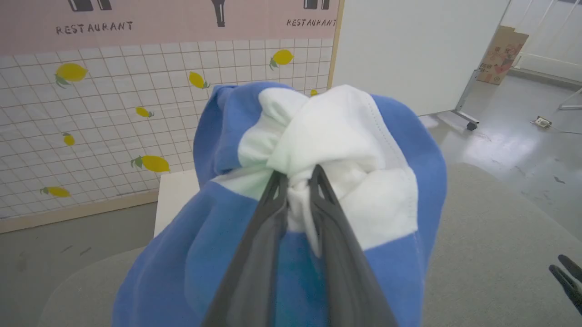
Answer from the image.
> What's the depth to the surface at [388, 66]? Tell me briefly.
Maybe 113.3 centimetres.
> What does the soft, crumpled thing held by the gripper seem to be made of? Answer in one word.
Fabric
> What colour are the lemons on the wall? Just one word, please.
Yellow
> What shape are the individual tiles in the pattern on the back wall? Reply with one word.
Square
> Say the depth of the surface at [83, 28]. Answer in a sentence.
Its depth is about 51.5 centimetres.
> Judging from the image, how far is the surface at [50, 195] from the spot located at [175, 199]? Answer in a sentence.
That's roughly 45.4 centimetres.
